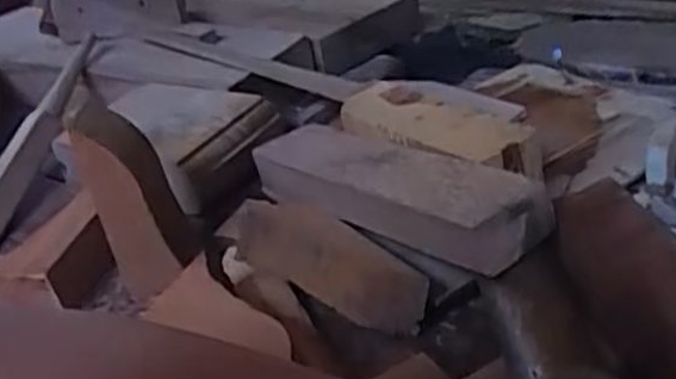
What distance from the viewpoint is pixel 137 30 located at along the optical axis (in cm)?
64.1

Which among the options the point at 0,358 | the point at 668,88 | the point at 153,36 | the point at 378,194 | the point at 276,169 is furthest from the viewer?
the point at 153,36

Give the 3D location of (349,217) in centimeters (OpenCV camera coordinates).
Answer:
(0.6, 1.3, 37.5)

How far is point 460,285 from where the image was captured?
1.147 ft

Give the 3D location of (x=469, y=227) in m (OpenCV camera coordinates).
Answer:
(0.049, 0.014, 0.298)

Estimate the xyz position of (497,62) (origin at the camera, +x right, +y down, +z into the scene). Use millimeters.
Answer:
(123, -98, 610)

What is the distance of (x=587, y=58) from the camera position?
60.0cm

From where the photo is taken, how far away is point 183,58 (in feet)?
1.915

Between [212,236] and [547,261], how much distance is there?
180mm

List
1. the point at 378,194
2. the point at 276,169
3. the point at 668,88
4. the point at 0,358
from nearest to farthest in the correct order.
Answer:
1. the point at 0,358
2. the point at 378,194
3. the point at 276,169
4. the point at 668,88

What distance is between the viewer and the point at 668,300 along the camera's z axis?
0.937 feet

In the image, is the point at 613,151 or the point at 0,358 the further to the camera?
the point at 613,151

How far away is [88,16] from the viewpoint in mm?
645

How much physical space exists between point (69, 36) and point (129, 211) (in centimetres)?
32.3

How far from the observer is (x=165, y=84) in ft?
1.820

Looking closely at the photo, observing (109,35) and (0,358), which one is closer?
(0,358)

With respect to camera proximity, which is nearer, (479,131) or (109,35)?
(479,131)

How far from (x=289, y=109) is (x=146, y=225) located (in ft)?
0.522

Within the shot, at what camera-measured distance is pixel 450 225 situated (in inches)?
11.92

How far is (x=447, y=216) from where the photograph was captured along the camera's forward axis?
0.308 meters

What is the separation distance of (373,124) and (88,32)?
309mm

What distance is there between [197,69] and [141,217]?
0.211 meters

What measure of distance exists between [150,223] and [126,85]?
9.17 inches
